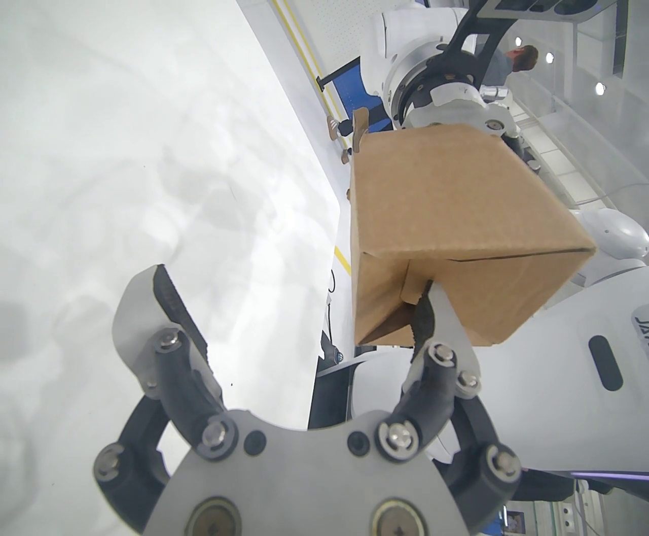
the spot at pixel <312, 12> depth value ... 2087 millimeters.
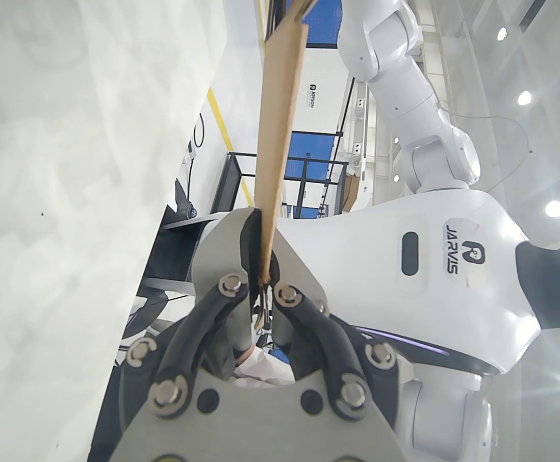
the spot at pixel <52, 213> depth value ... 204 millimeters.
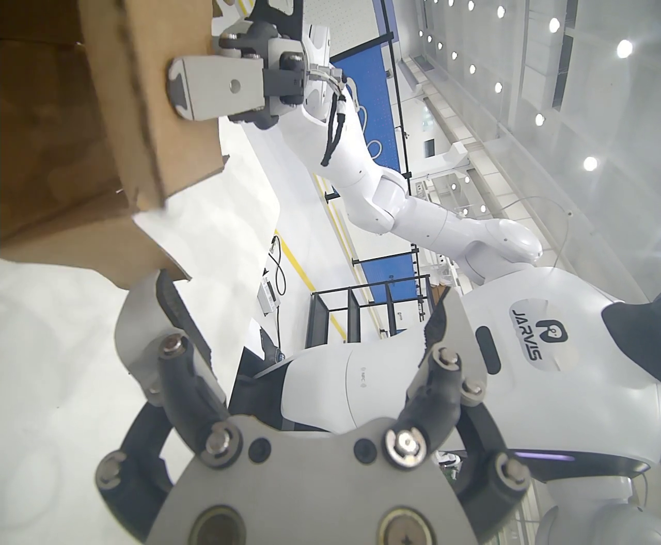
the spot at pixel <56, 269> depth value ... 213 millimeters.
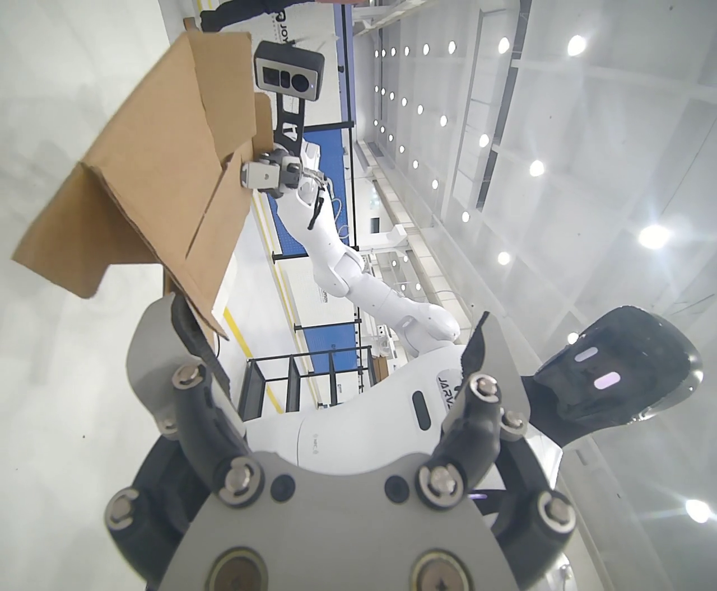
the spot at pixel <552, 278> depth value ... 3742 millimeters.
